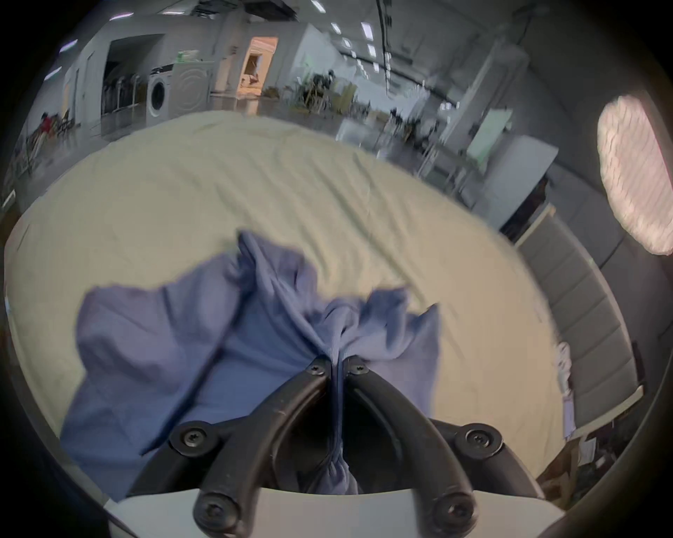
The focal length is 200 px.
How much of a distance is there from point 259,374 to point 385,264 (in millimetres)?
235

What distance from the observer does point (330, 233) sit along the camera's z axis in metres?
0.30

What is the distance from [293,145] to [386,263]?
18.64 inches

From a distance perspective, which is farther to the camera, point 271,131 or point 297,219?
point 271,131

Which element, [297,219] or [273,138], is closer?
[297,219]

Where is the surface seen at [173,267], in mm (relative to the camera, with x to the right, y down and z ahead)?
(-178, -3, 170)

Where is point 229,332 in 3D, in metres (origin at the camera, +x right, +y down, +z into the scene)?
(-0.089, 0.052, 0.145)

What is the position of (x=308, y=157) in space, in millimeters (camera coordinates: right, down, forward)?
(-75, -303, 482)

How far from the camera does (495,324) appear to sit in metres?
0.34

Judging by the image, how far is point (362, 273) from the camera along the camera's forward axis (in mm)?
272

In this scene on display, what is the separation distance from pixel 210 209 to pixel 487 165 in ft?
14.01

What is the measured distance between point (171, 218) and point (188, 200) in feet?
0.15

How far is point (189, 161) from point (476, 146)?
189.29 inches

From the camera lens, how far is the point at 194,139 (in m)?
0.36

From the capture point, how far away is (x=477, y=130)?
3.68 m

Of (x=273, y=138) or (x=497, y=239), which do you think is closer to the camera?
(x=273, y=138)

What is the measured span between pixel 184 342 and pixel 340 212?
1.007 ft

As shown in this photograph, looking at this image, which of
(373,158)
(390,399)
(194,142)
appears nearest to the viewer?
(390,399)

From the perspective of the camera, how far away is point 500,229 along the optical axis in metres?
2.17

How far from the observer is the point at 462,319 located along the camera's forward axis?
0.984ft

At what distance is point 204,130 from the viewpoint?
16.59 inches

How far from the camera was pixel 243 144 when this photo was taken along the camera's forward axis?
41.6 centimetres

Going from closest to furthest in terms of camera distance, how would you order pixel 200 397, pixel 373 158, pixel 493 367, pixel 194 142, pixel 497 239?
pixel 200 397
pixel 493 367
pixel 194 142
pixel 373 158
pixel 497 239
